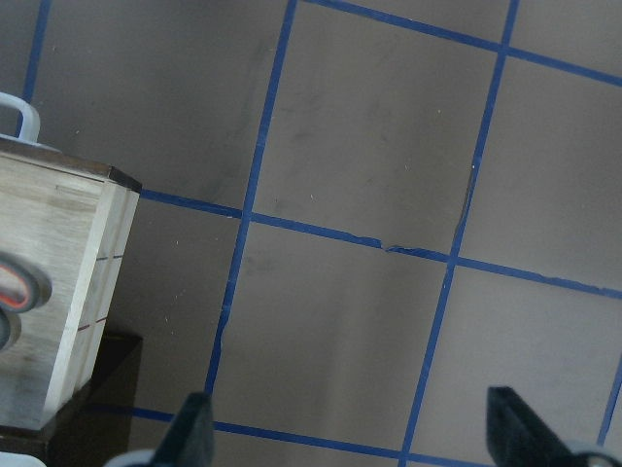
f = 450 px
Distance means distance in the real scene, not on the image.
Say how far pixel (61,30) is from pixel (452,250). 47.7 cm.
Can you tell if pixel (398,223) is closer to the camera than pixel (33,156)? Write 1 for yes and 0 for no. 0
How far does the camera sit from pixel (503,63)? 49.8 cm.
If I drew a straight line from pixel (33,156) to pixel (34,191), how long would it be? 7.4 cm.
Find the distance between pixel (503,63) and pixel (106,368). 51.3 cm.
What's the z-distance of pixel (34,191) from the camera? 36.8 cm.
Is pixel (452,250) at less than 100 cm from the camera? Write 1 for yes and 0 for no. 1
For this image, is pixel (106,368) less than 60 cm away from the camera? Write 1 for yes and 0 for no. 1
